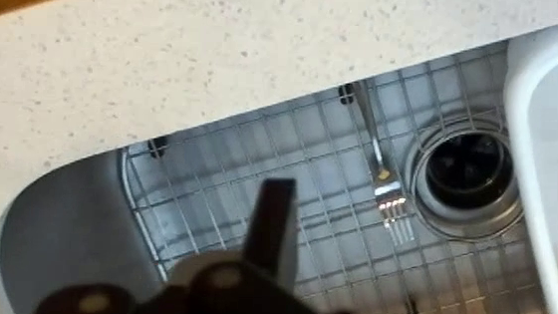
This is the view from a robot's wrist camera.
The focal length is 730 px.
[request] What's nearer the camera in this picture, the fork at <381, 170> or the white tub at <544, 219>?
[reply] Should be the white tub.
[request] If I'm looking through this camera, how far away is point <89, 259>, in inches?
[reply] Roughly 26.6 inches.
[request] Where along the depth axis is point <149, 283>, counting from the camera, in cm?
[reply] The depth is 75.5 centimeters.
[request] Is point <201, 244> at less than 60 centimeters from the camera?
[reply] No
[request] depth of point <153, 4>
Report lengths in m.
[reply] About 0.441 meters from the camera.
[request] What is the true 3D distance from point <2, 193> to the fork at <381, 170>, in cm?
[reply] Straight line: 36.0 centimeters.
